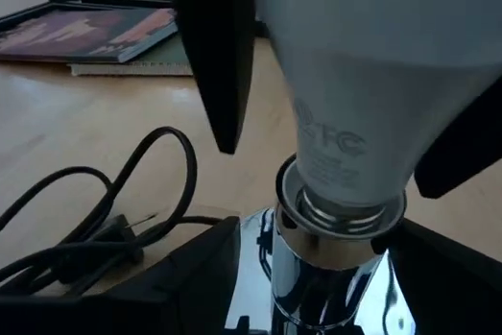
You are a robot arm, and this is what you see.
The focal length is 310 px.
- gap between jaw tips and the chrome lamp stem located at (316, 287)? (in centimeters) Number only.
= 2.0
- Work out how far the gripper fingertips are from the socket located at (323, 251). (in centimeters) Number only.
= 1.9
